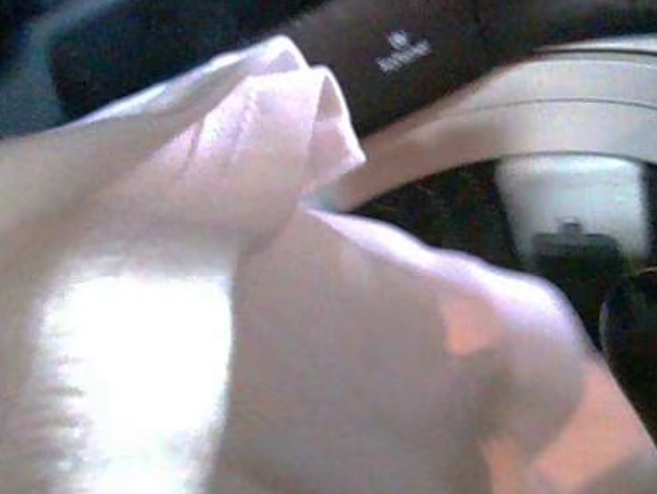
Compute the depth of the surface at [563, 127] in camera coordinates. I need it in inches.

Depth: 16 in.

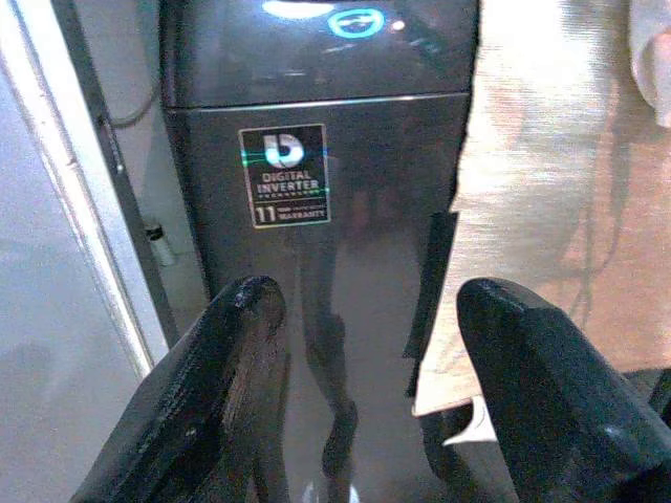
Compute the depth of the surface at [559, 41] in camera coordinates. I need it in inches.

Depth: 9 in.

